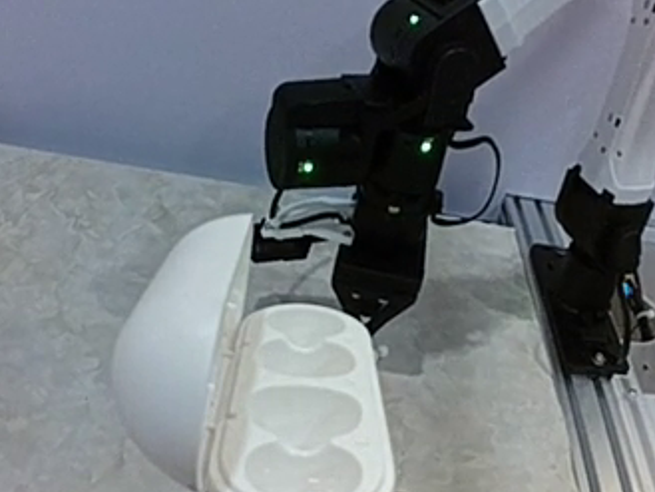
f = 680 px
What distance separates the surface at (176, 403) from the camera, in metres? 0.081 m
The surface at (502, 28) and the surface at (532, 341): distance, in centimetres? 32.2 cm
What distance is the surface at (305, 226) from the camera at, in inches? 20.4 in
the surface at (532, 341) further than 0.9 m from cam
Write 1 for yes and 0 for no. 0
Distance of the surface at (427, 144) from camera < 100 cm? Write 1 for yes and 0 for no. 1
